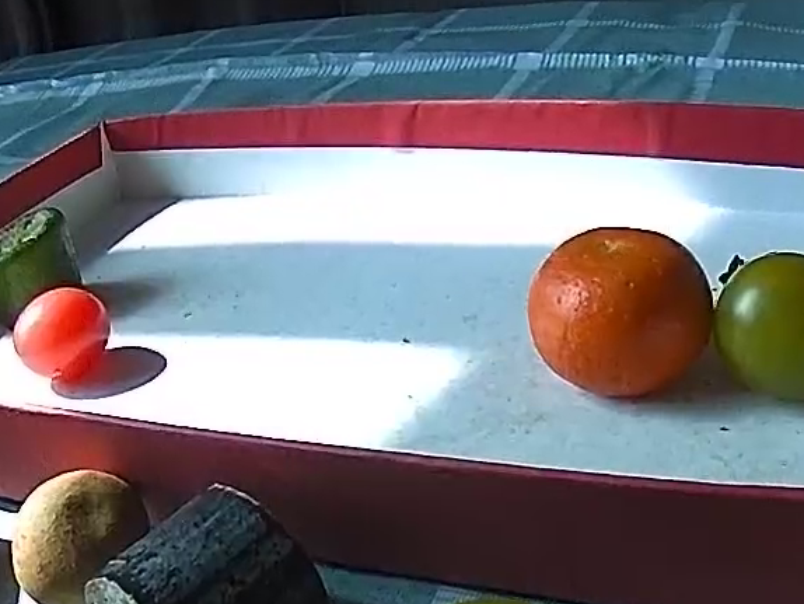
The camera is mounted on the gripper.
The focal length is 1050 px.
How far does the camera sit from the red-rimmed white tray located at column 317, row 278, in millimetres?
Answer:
321 mm
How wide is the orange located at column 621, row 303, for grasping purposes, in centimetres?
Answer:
4.4 cm
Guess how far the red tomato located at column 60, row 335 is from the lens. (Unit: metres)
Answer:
0.276 m
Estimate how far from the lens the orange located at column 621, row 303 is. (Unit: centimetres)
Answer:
23.6 cm
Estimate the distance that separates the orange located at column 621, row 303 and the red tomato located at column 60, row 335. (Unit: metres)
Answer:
0.154 m
